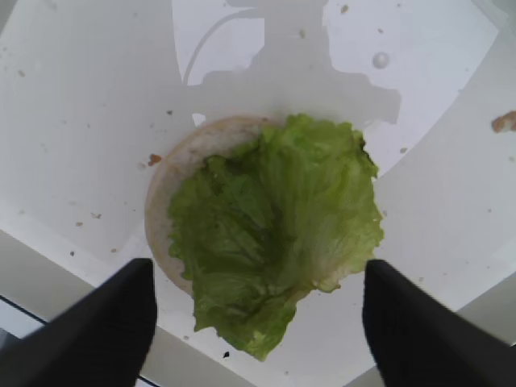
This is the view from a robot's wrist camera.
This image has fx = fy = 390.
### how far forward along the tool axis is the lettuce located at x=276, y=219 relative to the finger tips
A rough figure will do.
about 0.03m

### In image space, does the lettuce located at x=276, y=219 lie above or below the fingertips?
above

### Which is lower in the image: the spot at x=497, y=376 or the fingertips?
the spot at x=497, y=376

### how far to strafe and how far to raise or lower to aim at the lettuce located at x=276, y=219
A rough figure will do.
right 0.01m, up 0.01m

